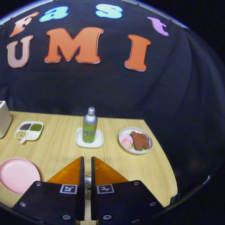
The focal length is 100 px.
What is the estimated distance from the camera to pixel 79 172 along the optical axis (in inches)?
3.55

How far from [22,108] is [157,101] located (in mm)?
1149

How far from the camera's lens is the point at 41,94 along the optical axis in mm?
609

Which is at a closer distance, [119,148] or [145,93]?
[119,148]

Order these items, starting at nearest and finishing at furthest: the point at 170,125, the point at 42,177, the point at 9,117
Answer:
1. the point at 42,177
2. the point at 9,117
3. the point at 170,125

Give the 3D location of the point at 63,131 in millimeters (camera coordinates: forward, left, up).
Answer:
(505, 264, -119)

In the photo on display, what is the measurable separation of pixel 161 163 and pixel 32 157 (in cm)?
61.1

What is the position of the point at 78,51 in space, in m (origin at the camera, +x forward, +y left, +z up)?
(0.478, 0.172, 0.415)

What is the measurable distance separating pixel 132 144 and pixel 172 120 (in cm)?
57.9

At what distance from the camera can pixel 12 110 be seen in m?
0.65

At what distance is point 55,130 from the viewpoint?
49.5cm

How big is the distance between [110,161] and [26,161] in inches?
13.91

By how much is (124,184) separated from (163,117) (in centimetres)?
88.2

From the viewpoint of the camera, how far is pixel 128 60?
0.55m

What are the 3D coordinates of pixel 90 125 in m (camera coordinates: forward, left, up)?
(0.394, 0.087, -0.057)

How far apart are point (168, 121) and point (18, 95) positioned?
1.34 metres

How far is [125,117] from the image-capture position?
0.81 m

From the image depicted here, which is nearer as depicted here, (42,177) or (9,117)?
(42,177)

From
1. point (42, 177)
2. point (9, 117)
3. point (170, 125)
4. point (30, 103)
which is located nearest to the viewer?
point (42, 177)

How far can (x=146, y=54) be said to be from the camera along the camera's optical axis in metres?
0.53

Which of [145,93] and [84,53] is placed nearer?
[84,53]

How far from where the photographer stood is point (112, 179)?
80mm

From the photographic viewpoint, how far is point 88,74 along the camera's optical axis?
576 millimetres
